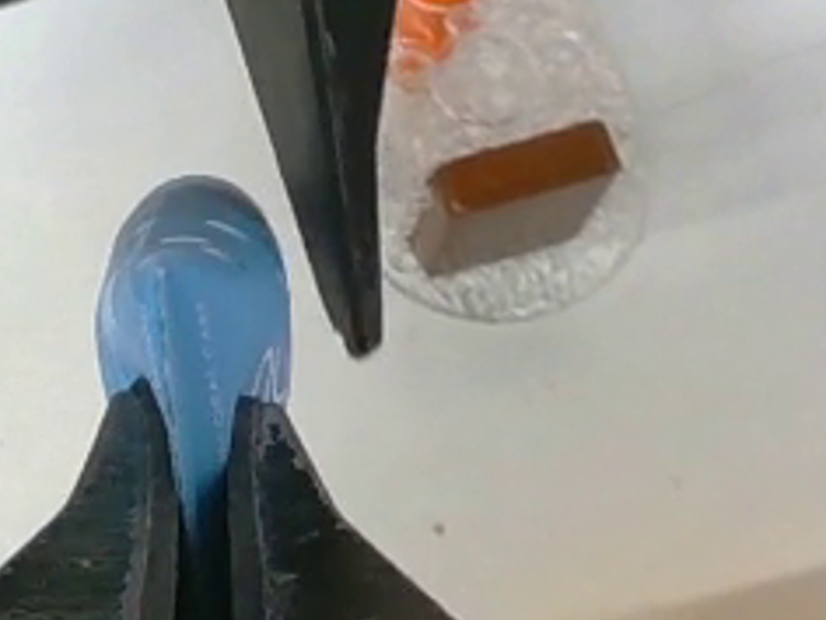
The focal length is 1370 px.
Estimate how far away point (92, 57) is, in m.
0.550
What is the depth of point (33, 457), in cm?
50.6
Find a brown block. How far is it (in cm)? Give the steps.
Pixel: (505, 201)
Edges: (416, 228), (618, 170)
Size in pixels = sqrt((618 - 416)^2 + (228 - 170)^2) = 210 px
Real size: about 6.9 cm
Depth = focal length * real size / size in pixels = 1370 * 6.9 / 210 = 45.0 cm
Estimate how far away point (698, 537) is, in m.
0.483
